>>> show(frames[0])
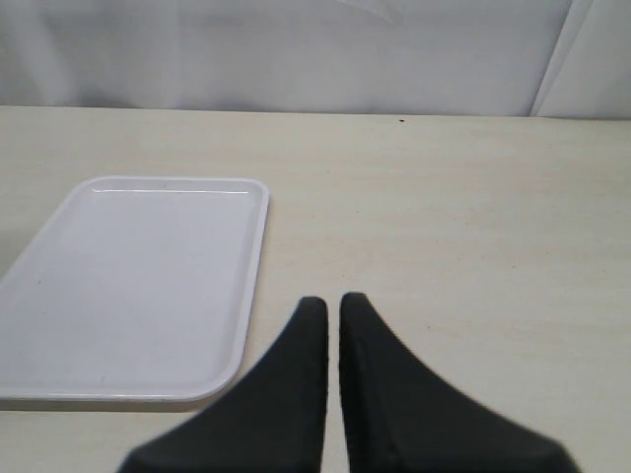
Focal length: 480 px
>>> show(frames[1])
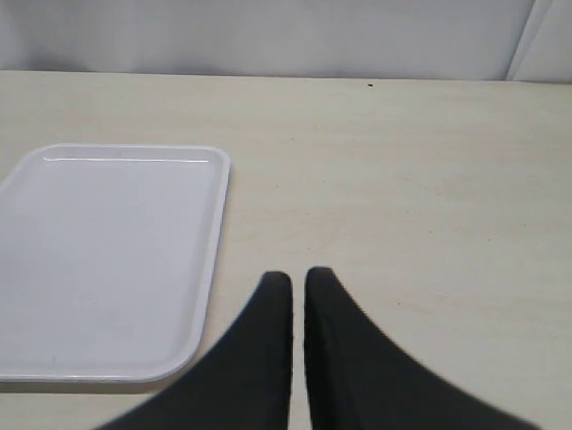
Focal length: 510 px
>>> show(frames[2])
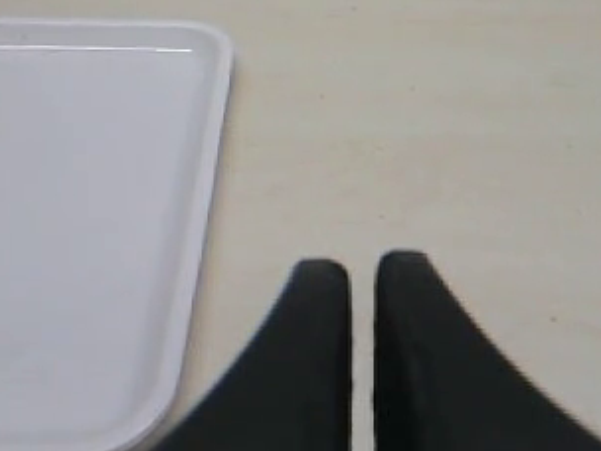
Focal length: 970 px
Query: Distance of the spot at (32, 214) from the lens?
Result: Approx. 42.8 cm.
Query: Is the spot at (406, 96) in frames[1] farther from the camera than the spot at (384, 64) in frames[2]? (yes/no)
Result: Yes.
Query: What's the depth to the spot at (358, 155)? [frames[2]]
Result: Approx. 45.8 cm.
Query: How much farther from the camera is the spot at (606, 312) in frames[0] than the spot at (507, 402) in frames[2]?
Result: 31.3 cm.
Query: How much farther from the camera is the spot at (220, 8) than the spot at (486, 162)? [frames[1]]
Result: Approx. 11.5 cm.
